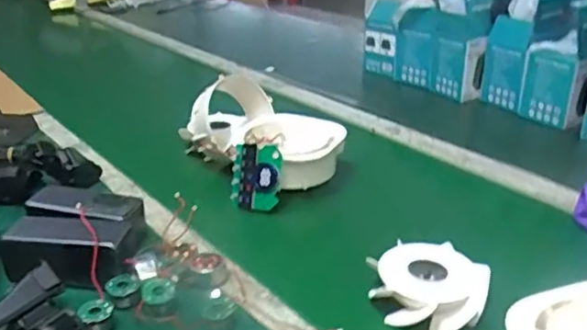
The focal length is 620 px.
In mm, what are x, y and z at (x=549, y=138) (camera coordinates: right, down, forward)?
(427, -44, 1064)

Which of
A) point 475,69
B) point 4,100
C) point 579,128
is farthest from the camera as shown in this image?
point 4,100

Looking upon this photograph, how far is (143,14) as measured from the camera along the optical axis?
2070 millimetres

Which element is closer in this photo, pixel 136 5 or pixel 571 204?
pixel 571 204

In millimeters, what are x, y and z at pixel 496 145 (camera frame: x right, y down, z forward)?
(366, -34, 1145)

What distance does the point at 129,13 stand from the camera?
6.735 ft

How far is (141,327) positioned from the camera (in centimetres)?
56.6

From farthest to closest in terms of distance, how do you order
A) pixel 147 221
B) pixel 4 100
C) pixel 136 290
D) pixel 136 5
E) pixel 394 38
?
pixel 136 5 → pixel 4 100 → pixel 394 38 → pixel 147 221 → pixel 136 290

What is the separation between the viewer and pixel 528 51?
1035mm

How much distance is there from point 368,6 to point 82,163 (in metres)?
0.72

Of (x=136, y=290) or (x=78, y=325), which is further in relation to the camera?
(x=136, y=290)

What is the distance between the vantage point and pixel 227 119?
38.08 inches

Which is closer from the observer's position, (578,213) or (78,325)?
(78,325)

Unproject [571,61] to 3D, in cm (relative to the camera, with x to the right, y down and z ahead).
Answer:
(42.6, -15.9, 98.2)

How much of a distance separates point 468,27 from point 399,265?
0.63m

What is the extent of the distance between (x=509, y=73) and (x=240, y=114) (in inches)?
18.08

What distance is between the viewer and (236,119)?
97.8 cm

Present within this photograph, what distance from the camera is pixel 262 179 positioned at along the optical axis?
78.0 cm

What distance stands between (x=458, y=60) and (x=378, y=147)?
288mm

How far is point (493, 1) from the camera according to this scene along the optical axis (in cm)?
109.5

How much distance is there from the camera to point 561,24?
1036 mm

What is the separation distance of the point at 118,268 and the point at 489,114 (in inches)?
30.26

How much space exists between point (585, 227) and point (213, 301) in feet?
1.51
